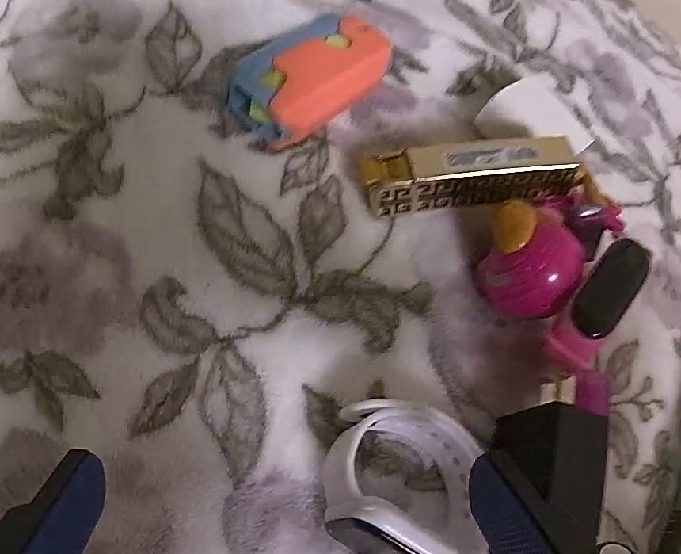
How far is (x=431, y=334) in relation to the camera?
170 millimetres

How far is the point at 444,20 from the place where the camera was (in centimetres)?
23.6

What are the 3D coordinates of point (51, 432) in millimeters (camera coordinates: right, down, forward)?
(-89, 47, 126)

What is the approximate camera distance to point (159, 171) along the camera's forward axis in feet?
0.540

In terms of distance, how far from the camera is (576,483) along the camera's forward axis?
12.5 centimetres

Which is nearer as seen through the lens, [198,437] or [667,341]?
[198,437]

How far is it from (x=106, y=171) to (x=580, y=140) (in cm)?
19.6

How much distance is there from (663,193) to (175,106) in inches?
10.42

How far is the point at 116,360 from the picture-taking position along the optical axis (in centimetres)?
13.9

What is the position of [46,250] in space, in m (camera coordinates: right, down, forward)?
(-0.100, -0.011, 0.144)

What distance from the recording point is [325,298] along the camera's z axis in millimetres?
165

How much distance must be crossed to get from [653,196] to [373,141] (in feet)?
0.567

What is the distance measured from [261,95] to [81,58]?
0.286 ft

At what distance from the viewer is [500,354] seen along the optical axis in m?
0.175

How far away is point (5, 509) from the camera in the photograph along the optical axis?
11.3cm

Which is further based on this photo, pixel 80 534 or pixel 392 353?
pixel 392 353
